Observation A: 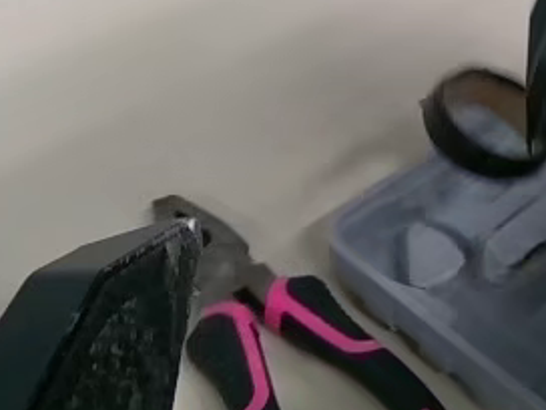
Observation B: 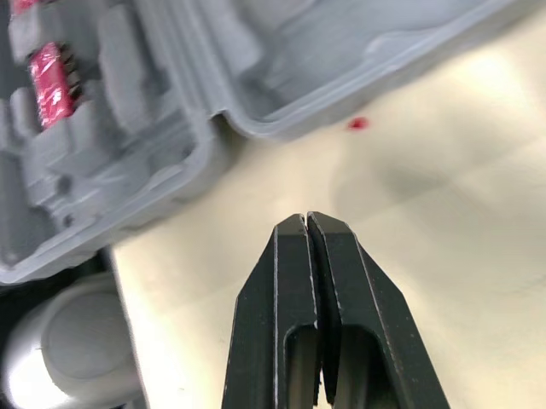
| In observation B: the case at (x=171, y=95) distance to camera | 5.2 in. |
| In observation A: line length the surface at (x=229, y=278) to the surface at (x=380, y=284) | 1.9 in. |
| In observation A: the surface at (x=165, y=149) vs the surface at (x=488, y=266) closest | The surface at (x=488, y=266). |
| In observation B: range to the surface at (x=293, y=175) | 4.7 in. |
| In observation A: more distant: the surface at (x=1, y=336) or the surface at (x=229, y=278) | The surface at (x=229, y=278). |
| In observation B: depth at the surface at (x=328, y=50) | 4.5 in. |
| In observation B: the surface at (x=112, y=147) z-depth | 5.5 in. |
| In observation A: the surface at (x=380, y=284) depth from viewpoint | 10.0 in. |
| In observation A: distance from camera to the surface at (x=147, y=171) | 12.6 in. |
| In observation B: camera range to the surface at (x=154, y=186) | 4.7 in. |
